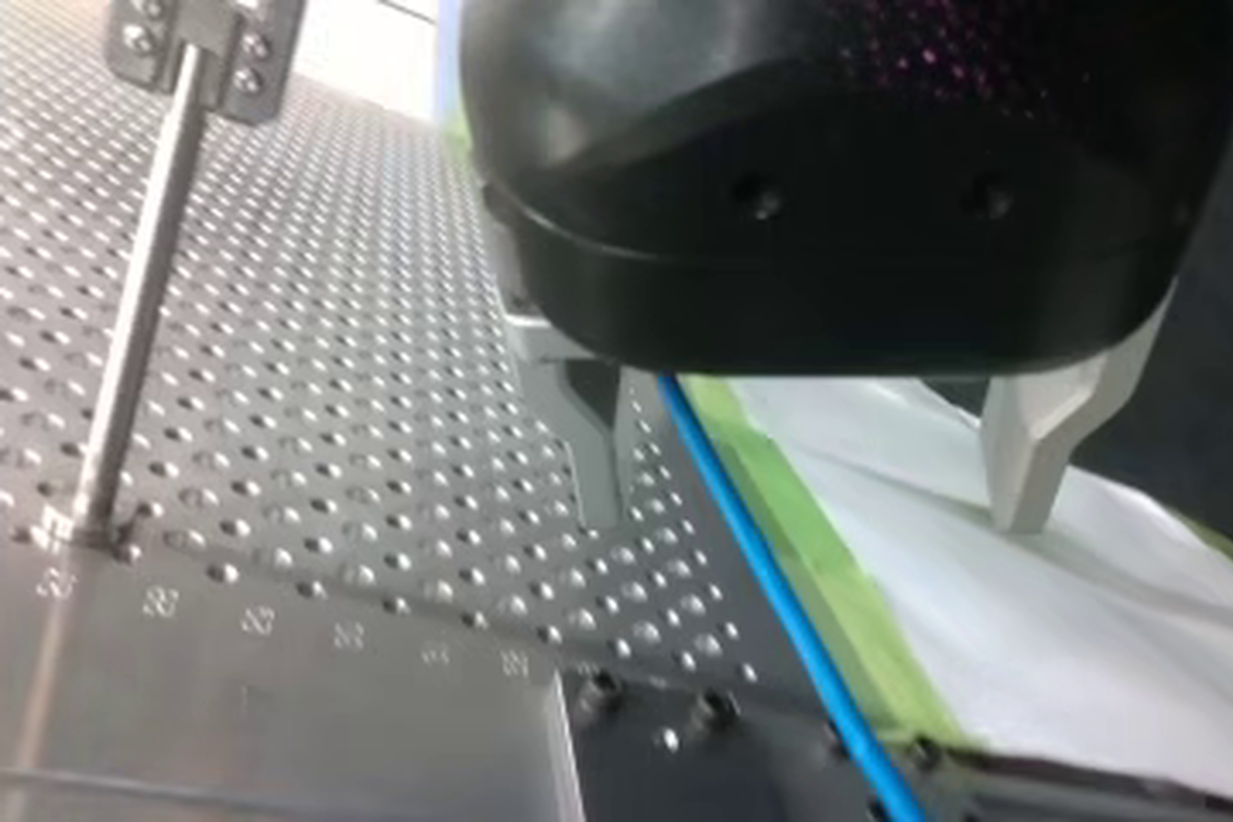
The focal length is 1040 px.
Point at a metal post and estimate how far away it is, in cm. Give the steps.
Position in the image: (83, 525)
Edge pixels: (76, 543), (202, 108)
Apparent span = √((202 − 76)² + (543 − 108)²) = 453 px
Actual span ≈ 10.1 cm
Distance from the camera = focal length × actual span / apparent span = 1040 × 10.1 / 453 = 23.2 cm
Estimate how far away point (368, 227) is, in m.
0.52
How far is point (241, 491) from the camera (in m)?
0.28
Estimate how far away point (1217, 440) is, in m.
0.73
